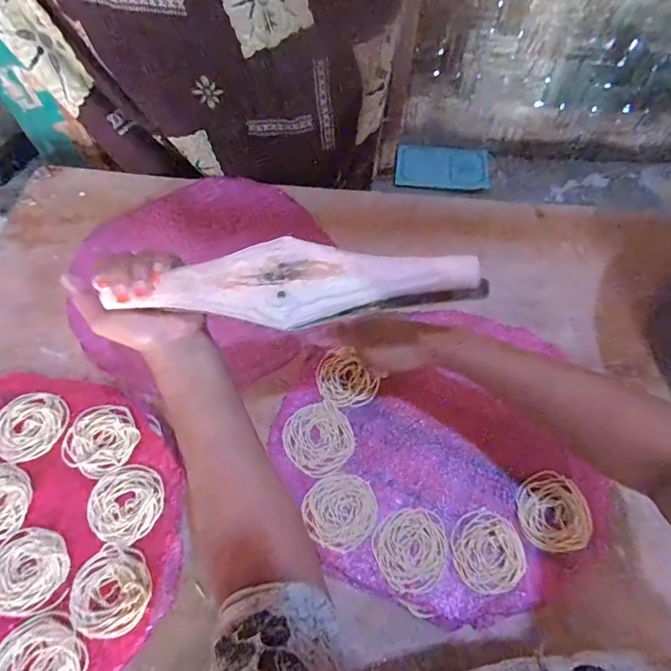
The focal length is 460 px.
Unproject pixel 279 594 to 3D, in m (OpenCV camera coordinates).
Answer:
(-0.040, 0.185, 0.331)

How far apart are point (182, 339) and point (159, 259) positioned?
0.223ft

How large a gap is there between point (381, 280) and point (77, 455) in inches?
15.23

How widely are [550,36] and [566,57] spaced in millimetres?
47

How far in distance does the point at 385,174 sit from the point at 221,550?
2.155ft

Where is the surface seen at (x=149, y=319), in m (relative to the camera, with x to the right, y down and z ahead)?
(-0.156, -0.013, 0.389)

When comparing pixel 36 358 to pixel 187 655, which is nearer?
pixel 187 655

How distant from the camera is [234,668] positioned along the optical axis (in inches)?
10.96

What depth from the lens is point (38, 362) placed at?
0.556 metres

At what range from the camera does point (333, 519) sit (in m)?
0.483

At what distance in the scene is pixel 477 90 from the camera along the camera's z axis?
746 mm

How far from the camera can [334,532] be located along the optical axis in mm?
478

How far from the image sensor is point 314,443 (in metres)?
0.518

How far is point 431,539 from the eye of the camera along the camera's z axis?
47.8 cm

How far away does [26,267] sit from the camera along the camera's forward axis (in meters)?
0.609

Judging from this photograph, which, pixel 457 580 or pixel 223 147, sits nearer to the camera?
pixel 457 580

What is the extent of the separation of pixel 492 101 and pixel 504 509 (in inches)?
24.98

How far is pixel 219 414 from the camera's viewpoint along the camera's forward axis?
1.282 feet

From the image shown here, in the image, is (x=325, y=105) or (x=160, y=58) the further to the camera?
(x=325, y=105)

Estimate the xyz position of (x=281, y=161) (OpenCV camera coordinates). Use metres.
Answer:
(-0.081, -0.260, 0.691)

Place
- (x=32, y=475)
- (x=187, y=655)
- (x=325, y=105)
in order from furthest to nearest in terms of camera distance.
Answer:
(x=325, y=105), (x=32, y=475), (x=187, y=655)

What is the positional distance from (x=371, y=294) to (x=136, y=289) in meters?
0.182

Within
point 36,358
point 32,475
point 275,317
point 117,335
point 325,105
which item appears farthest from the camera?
point 325,105
